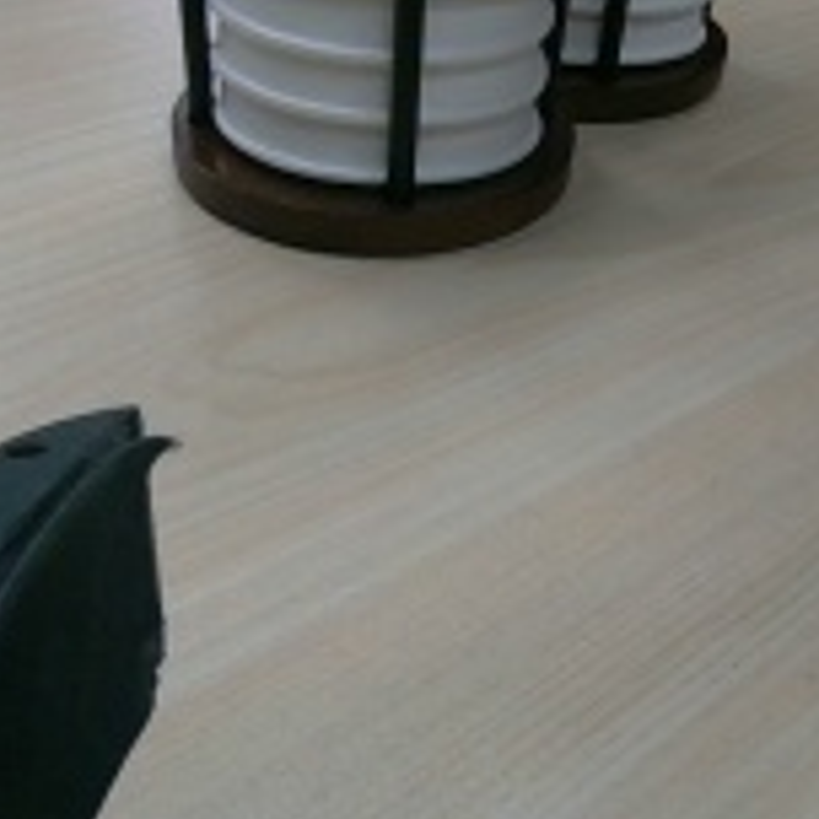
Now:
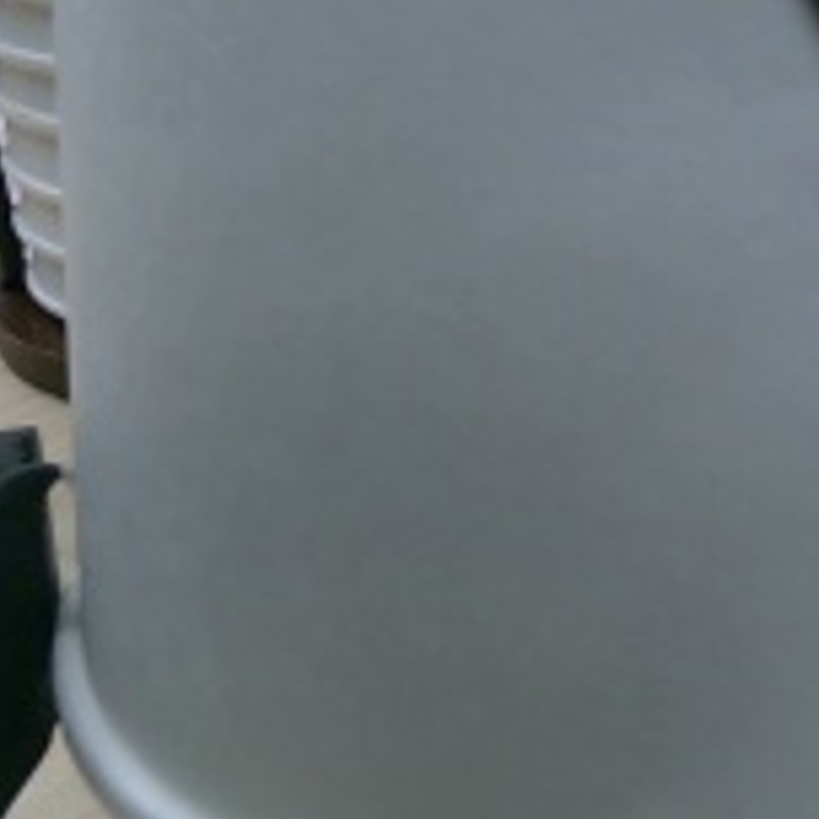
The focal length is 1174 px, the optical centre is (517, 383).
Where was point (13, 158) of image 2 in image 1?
out of view
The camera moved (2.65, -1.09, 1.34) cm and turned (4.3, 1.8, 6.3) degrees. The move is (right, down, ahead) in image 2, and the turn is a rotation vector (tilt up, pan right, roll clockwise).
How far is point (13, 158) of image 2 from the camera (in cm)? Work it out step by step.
Match in image 1: out of view, so can't triangulate
Depth by eye: about 25.9 cm
